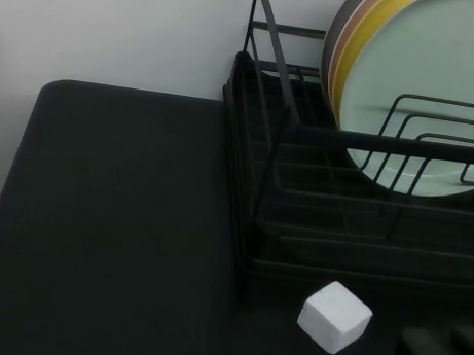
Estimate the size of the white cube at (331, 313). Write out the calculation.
True size: about 4.3 cm
Edges: (312, 295), (356, 338)
Apparent size = sqrt((356 - 312)^2 + (338 - 295)^2) = 62 px
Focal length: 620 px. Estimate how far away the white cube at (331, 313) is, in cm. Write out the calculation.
Depth = focal length * true size / apparent size = 620 * 4.3 / 62 = 43.0 cm
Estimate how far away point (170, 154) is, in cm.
60.8
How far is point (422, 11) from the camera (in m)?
0.513
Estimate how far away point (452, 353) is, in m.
0.099
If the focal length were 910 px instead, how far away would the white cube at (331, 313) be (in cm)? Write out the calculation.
Depth = focal length * true size / apparent size = 910 * 4.3 / 62 = 63.1 cm
